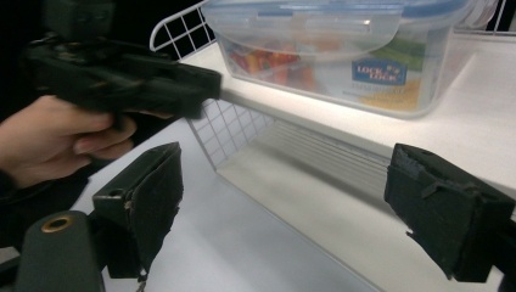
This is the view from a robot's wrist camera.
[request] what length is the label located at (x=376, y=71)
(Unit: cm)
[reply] About 2.8 cm, I think.
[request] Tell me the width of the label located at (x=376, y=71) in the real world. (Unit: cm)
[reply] Somewhere near 1.3 cm.
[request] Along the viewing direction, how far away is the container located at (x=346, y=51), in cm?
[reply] Somewhere near 14.7 cm.
